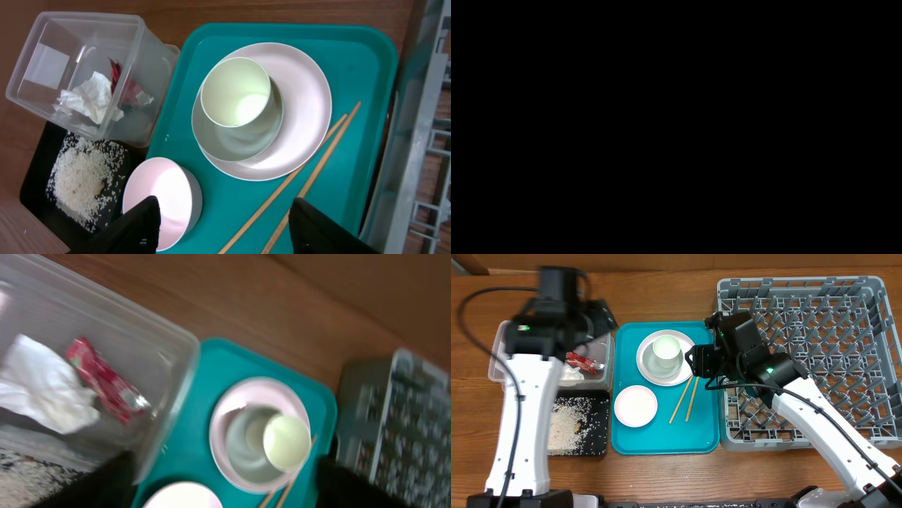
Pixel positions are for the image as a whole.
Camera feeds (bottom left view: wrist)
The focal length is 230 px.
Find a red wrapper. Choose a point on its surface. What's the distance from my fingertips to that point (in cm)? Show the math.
Where the fingertips would meet: at (223, 462), depth ≈ 9.5 cm
Red wrapper: at (102, 381), depth ≈ 31.3 cm
Forward = object depth - fingertip depth = 31.3 - 9.5 = 21.8 cm
Right of the fingertips ≈ -16.9 cm
Down from the fingertips ≈ -3.5 cm
Distance = √(forward² + right² + down²) = √(21.8² + (-16.9)² + (-3.5)²) = 27.8 cm
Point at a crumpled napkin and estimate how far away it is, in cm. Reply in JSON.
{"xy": [42, 388], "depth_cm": 28.1}
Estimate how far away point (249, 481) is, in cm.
36.8
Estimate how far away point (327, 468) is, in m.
0.082
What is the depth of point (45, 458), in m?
0.299
